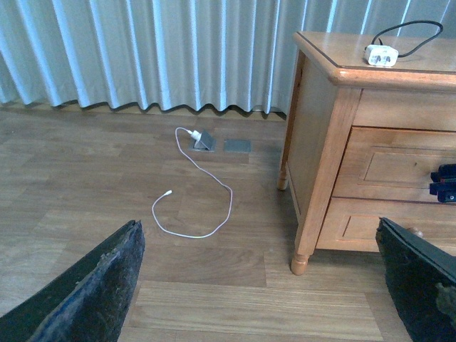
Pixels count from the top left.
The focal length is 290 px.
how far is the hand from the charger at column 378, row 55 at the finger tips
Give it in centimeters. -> 42.6 cm in a straight line.
